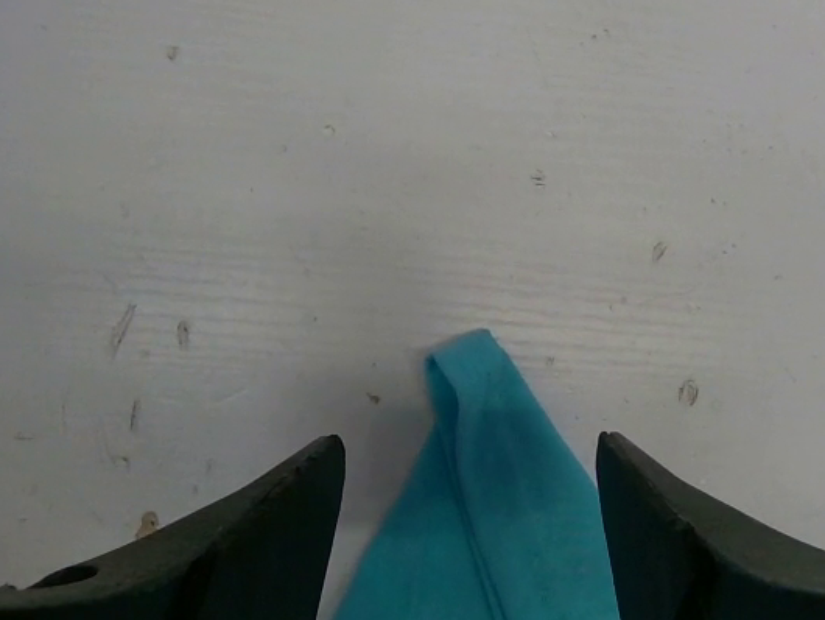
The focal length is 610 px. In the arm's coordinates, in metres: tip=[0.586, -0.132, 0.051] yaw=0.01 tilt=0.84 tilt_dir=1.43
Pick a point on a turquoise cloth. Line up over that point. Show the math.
Turquoise cloth: at (480, 605)
Where the gripper would land: (458, 423)
Offset right in the picture ≈ 0.006 m
Offset up in the picture ≈ -0.055 m
Picture right, in the arm's axes = (cos(yaw), sin(yaw)) = (cos(0.01), sin(0.01)) = (1.000, 0.010)
Picture up, in the arm's axes = (-sin(yaw), cos(yaw)) = (-0.010, 1.000)
Move = offset right * picture right + offset up * picture up = 0.006 * (1.000, 0.010) + (-0.055) * (-0.010, 1.000) = (0.007, -0.055) m
Goal = tip + move = (0.586, -0.132) + (0.007, -0.055) = (0.593, -0.187) m
Length of the move = sqrt(0.007^2 + (-0.055)^2) = 0.055 m
Lined up before the move (within 0.02 m)? 0.055 >= 0.02, so no
